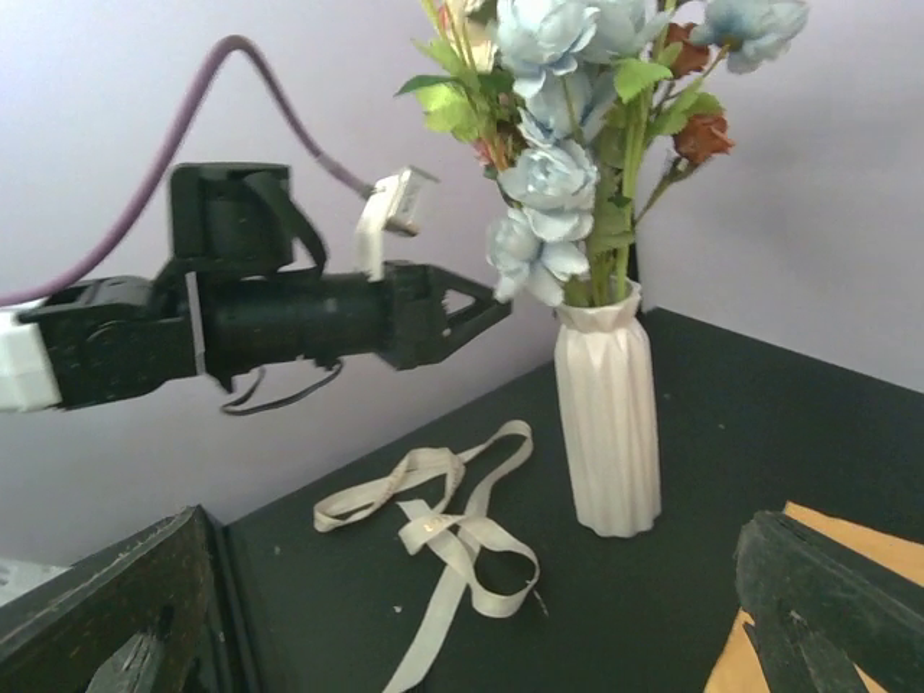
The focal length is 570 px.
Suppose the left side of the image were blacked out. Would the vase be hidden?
No.
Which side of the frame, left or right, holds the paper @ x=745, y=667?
Right.
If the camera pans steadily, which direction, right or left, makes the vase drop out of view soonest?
Left.
